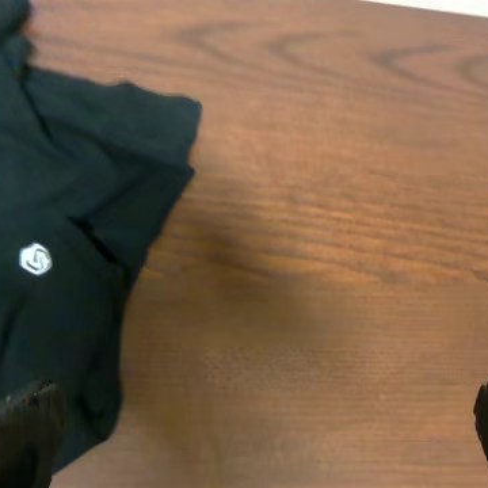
Input: In this wrist-cam shot, is the white round logo seen at 35,260 on the left or the right side of the fingers?
A: left
B: right
Output: A
Input: please estimate depth for the white round logo seen at 35,260
A: 150 mm
B: 469 mm
C: 265 mm
Output: C
